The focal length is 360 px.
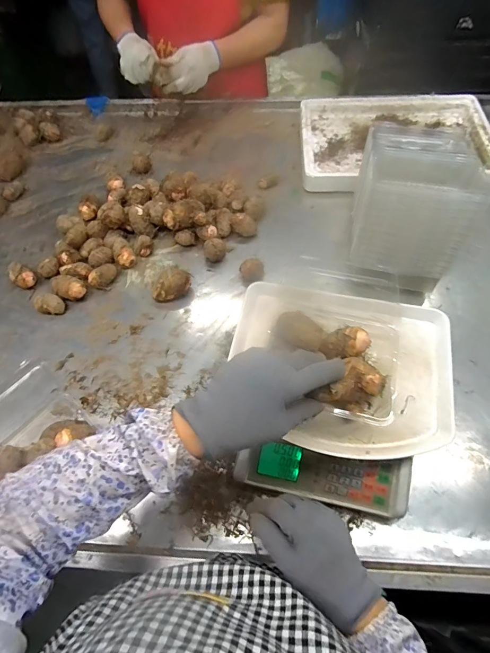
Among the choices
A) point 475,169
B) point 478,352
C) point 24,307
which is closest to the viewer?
point 475,169

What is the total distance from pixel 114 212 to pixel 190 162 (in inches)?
10.65

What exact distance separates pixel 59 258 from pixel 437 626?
36.15 inches

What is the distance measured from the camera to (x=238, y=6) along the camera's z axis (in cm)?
83.9

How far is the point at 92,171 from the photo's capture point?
3.009ft

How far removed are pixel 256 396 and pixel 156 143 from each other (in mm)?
874

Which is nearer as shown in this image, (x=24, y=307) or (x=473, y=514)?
(x=473, y=514)

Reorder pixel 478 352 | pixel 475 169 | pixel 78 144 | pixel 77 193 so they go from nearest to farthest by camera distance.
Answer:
pixel 475 169, pixel 478 352, pixel 77 193, pixel 78 144

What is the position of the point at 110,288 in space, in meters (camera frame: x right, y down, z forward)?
(-0.273, -0.077, 0.727)

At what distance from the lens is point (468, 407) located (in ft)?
1.935

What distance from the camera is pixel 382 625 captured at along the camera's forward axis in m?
0.320

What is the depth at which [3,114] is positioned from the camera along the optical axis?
1.076 meters

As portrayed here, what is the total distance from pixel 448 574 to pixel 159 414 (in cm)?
43.2

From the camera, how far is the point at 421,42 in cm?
96.1

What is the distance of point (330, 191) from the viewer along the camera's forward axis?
0.831 meters

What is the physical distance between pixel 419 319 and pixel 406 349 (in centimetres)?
5.1

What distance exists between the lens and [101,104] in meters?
1.039

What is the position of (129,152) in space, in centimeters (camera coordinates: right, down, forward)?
(-30.4, -45.6, 93.8)

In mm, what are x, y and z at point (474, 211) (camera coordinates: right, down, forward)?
(341, -172, 532)

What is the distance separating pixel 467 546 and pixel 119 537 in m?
0.490

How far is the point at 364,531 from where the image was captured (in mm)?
505

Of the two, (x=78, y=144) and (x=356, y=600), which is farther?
(x=78, y=144)

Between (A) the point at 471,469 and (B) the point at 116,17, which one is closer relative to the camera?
(A) the point at 471,469
